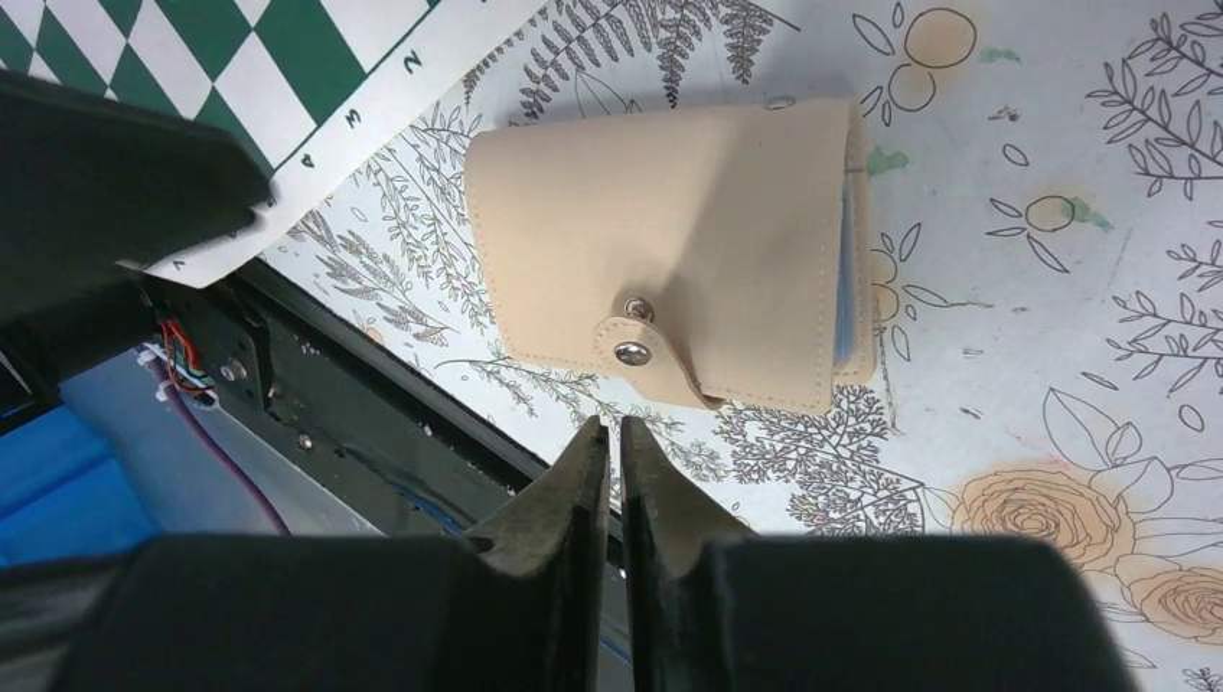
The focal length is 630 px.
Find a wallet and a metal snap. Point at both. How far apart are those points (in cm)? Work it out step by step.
Wallet: pixel (668, 224), depth ≈ 15.6 cm
Metal snap: pixel (635, 353), depth ≈ 16.9 cm
Offset in the image plane ≈ 3.3 cm
Depth offset = 16.9 − 15.6 = 1.3 cm
Straight-line distance = √(offset in the image plane² + depth offset²) = √(3.3² + 1.3²) = 3.5 cm
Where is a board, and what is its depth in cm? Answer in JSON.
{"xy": [312, 75], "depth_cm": 20.9}
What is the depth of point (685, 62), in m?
0.15
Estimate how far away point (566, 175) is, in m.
0.16
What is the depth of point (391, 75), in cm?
19.3
